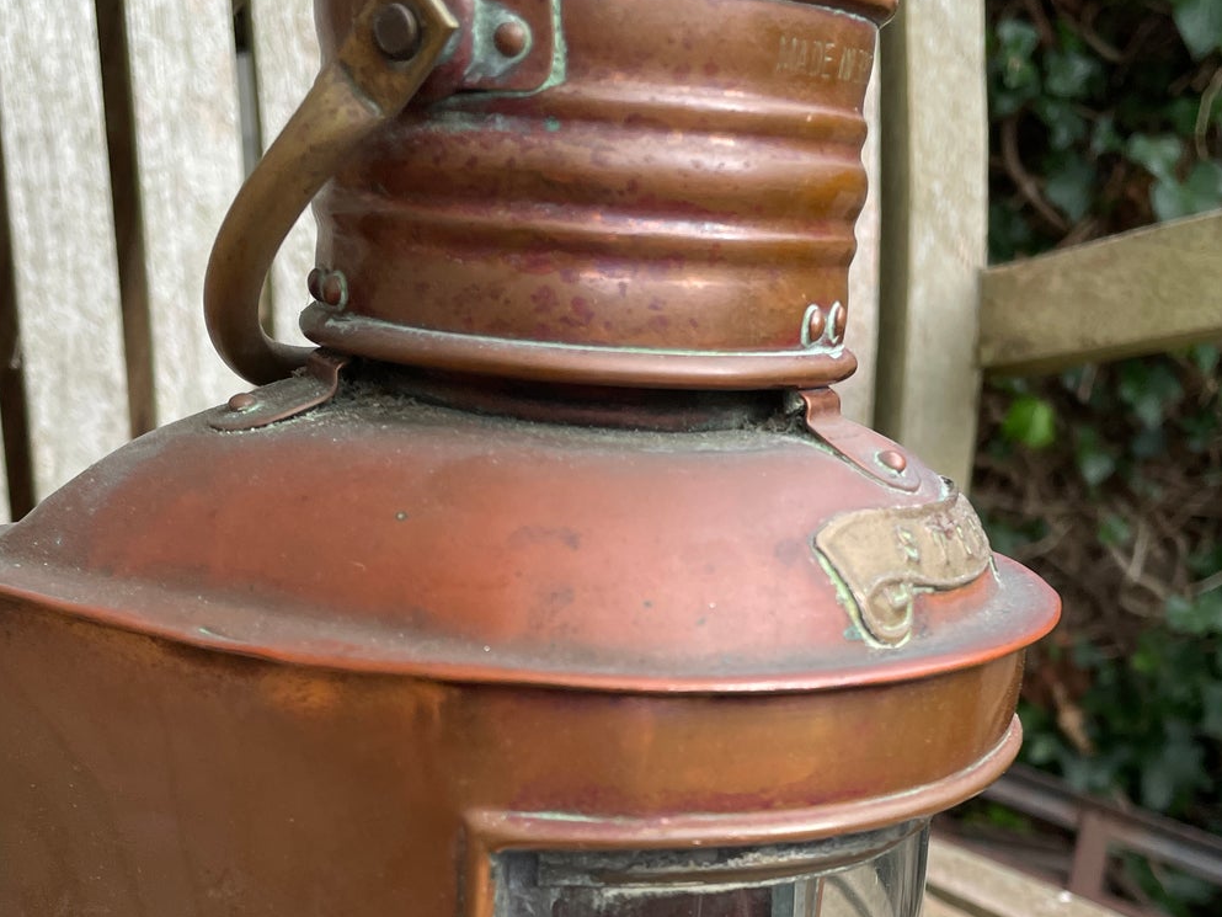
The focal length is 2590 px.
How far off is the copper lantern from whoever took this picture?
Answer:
34.2 centimetres.
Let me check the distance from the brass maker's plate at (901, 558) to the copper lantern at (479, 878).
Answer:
7.2 centimetres.
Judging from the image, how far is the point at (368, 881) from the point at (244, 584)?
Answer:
4.3 centimetres.
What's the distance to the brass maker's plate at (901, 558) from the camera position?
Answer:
35.3 centimetres.
